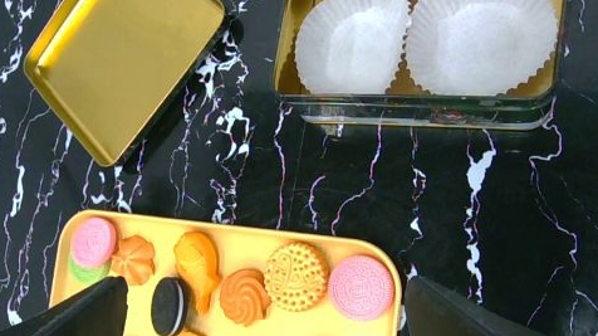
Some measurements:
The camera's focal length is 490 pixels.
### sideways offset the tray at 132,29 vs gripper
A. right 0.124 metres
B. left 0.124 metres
B.

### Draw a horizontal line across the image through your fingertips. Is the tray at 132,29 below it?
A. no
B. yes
A.

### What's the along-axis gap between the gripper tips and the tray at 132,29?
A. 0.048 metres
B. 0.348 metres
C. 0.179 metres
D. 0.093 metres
B.

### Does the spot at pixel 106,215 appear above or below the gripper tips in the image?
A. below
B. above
B.

